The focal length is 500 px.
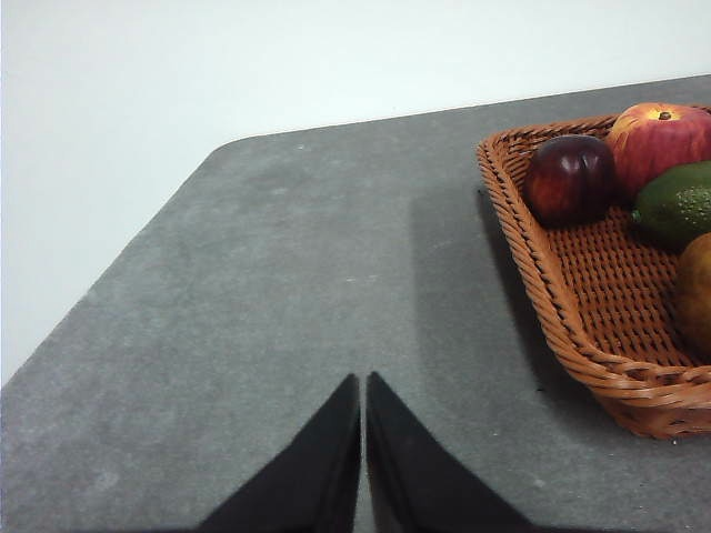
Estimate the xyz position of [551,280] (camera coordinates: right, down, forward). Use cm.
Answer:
(9.0, 0.6, 24.2)

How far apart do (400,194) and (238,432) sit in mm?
295

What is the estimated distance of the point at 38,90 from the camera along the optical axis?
28.30 inches

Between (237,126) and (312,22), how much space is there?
177 mm

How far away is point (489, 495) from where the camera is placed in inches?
2.88

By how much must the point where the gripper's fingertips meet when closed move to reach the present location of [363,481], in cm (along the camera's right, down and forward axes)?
(-0.1, 7.1, 11.3)

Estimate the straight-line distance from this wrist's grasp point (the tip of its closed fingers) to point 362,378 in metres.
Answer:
0.173

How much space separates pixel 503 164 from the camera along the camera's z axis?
0.391m

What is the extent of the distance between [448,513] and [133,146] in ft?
2.617

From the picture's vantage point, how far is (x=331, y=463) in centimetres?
8.2

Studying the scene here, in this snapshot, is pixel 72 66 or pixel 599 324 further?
pixel 72 66

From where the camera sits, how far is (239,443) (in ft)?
0.872

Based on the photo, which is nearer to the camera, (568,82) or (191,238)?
(191,238)

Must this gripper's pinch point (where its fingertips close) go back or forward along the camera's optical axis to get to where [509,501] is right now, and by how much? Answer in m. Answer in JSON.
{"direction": "forward", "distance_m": 0.095}

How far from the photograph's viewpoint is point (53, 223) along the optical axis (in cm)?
81.1

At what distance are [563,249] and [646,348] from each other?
0.102 meters

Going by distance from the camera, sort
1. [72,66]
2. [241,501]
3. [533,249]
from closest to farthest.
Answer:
1. [241,501]
2. [533,249]
3. [72,66]

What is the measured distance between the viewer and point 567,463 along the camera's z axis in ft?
0.749

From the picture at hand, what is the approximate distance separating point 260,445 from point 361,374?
2.69 inches

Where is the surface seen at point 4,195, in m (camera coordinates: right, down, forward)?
(-0.559, -0.111, 0.789)

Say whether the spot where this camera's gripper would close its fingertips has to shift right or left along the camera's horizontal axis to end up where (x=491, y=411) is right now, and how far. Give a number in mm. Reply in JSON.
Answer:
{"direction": "right", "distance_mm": 64}

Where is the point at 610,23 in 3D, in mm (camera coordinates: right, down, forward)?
(313, -309, 643)

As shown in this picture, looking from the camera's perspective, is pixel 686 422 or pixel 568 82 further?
pixel 568 82

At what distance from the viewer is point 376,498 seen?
10.7 cm

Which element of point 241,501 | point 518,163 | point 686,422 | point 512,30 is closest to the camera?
point 241,501

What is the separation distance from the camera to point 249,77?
697 mm
